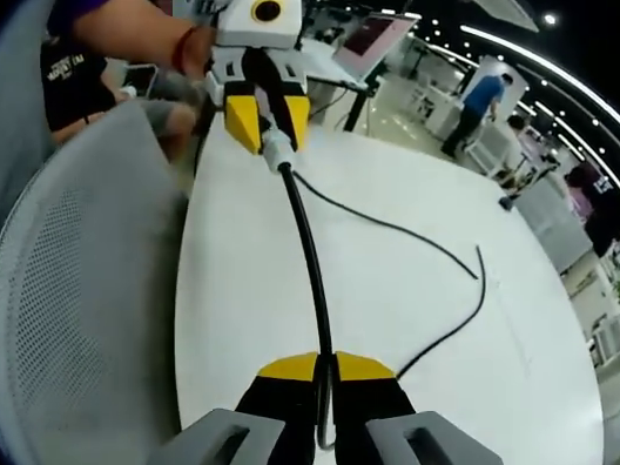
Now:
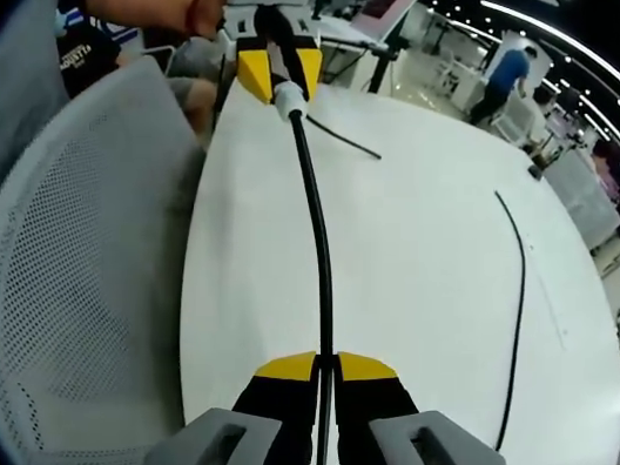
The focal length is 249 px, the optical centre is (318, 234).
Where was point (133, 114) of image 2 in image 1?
[121, 161]
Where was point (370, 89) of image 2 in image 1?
[347, 124]
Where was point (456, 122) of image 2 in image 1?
[431, 159]
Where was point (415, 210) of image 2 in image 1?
[387, 256]
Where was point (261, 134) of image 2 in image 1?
[242, 178]
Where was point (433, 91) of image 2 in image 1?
[408, 116]
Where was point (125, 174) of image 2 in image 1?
[115, 226]
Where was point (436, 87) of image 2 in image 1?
[411, 113]
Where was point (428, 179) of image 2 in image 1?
[400, 222]
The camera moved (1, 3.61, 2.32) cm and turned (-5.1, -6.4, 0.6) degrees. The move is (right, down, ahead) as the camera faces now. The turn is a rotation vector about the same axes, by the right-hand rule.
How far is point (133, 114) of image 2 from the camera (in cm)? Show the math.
Match in image 1: (121, 161)
Lens distortion: too large to triangulate
Depth by eye ≈ 19.6 cm
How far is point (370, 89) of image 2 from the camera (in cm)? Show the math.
Match in image 1: (347, 124)
Lens distortion: too large to triangulate
Depth by eye ≈ 71.7 cm
